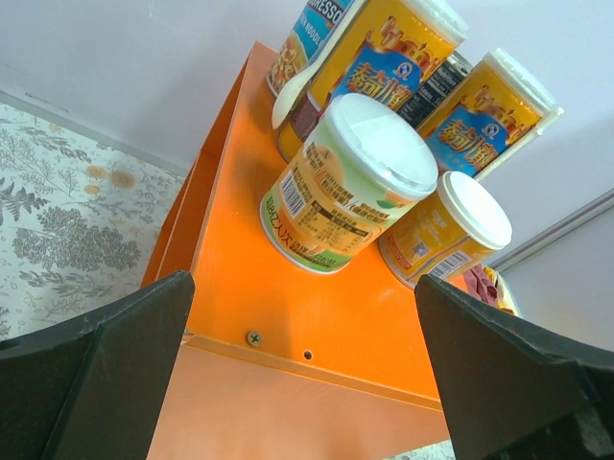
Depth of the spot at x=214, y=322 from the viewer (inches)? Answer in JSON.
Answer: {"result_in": 7.0}
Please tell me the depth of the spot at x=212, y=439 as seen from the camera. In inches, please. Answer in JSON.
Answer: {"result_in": 11.2}
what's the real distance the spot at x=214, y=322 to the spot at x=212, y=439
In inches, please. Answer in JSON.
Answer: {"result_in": 6.3}
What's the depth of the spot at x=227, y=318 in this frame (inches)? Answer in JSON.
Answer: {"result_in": 7.3}
